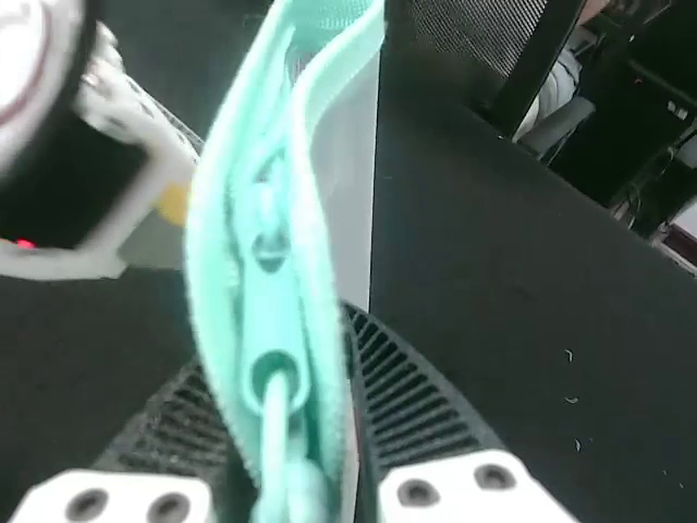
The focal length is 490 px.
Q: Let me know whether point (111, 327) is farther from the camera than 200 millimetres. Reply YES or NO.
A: YES
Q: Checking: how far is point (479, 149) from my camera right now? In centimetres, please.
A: About 43.4 centimetres
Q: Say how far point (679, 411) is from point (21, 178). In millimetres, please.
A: About 384 millimetres
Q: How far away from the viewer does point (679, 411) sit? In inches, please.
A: About 12.8 inches
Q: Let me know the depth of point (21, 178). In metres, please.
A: About 0.090 metres
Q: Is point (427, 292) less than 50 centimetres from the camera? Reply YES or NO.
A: YES
